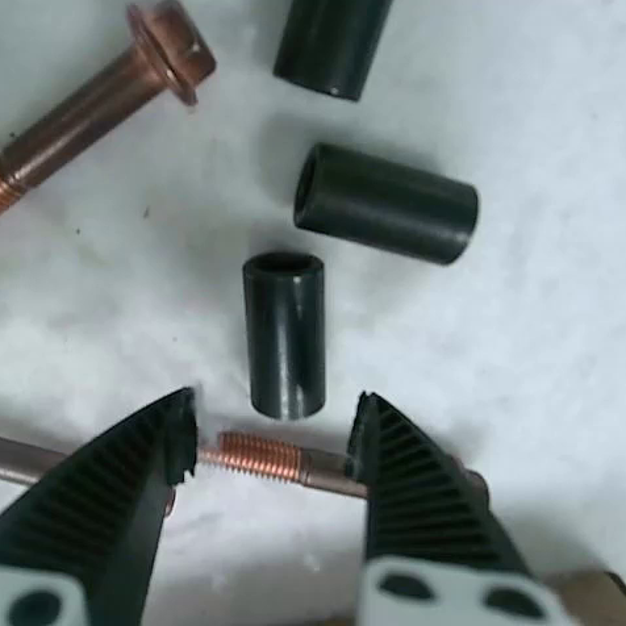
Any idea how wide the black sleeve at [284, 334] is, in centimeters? approx. 1.7 centimeters
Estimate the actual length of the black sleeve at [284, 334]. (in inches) approx. 1.5 inches
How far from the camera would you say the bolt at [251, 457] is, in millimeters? approx. 147 millimeters
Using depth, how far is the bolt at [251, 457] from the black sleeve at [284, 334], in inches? approx. 1.5 inches
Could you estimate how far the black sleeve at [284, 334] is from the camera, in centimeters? approx. 12.7 centimeters
